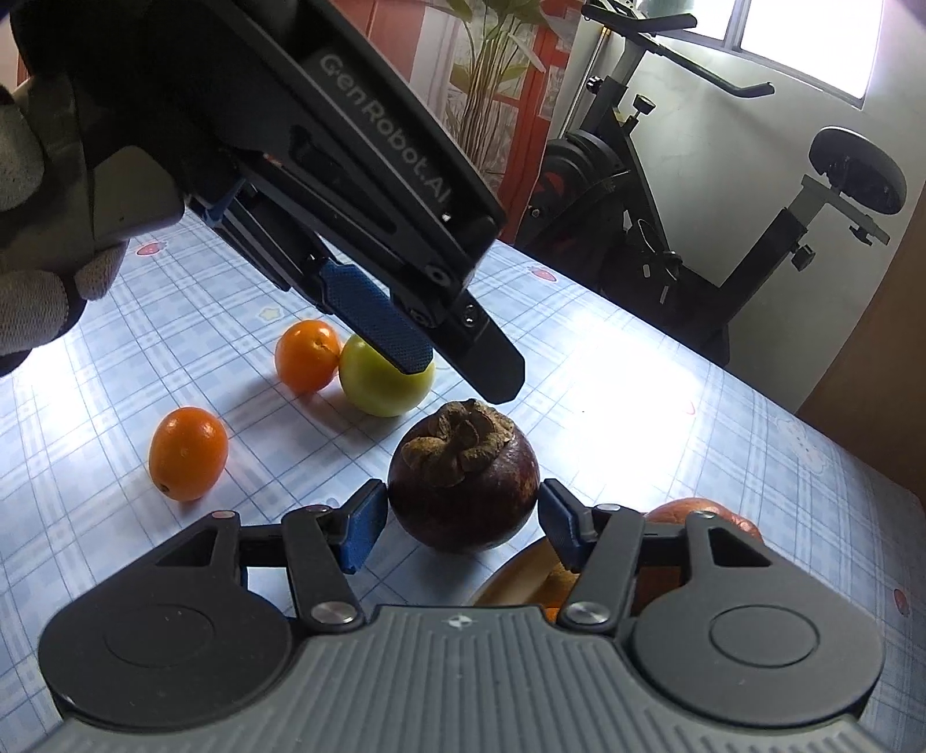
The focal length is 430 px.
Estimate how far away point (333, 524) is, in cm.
9.5
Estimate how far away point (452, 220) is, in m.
0.083
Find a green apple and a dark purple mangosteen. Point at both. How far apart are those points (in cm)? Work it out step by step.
Green apple: at (385, 386), depth ≈ 19.4 cm
Dark purple mangosteen: at (463, 481), depth ≈ 11.8 cm
Offset across the image ≈ 4.3 cm
Depth offset = 19.4 − 11.8 = 7.6 cm
Total distance = √(offset across the image² + depth offset²) = √(4.3² + 7.6²) = 8.7 cm
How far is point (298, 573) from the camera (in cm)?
6.8
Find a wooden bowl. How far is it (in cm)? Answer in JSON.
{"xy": [521, 574], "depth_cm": 13.4}
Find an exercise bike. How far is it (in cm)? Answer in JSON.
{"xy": [754, 259], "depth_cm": 68.4}
